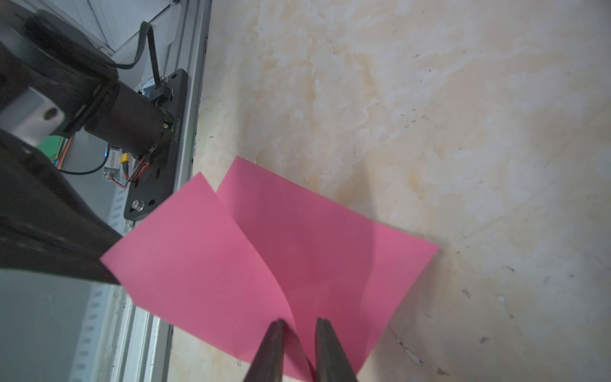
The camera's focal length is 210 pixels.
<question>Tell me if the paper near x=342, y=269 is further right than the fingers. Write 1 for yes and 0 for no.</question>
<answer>1</answer>
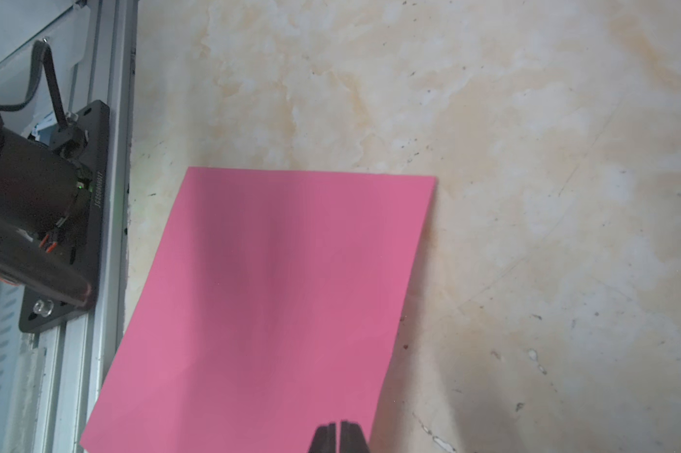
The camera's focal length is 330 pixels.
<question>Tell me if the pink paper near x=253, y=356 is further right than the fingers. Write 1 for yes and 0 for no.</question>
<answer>0</answer>
